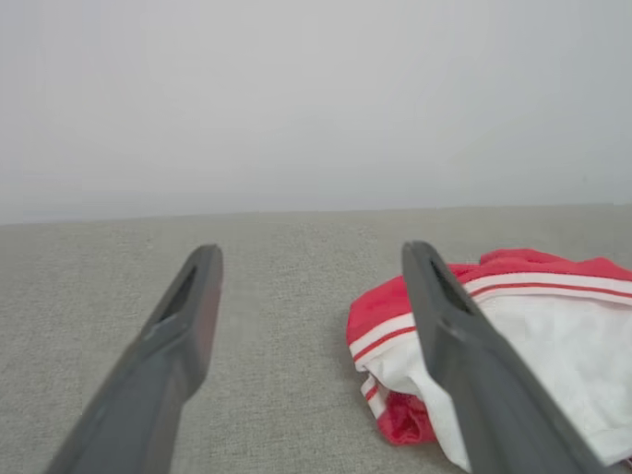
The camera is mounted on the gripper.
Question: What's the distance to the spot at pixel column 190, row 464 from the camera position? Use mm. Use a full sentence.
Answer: The spot at pixel column 190, row 464 lies at roughly 245 millimetres from the camera.

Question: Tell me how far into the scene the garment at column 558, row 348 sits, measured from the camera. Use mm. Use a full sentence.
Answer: The estimated depth of the garment at column 558, row 348 from the camera is 220 millimetres.

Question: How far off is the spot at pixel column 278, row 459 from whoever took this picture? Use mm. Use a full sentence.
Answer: The spot at pixel column 278, row 459 sits 247 millimetres from the camera.

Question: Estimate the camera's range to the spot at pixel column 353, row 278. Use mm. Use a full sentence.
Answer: Along the camera's viewing axis, the spot at pixel column 353, row 278 is 369 millimetres out.

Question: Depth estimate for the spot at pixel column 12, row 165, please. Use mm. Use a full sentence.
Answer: Measured from the camera, the spot at pixel column 12, row 165 is 517 millimetres away.

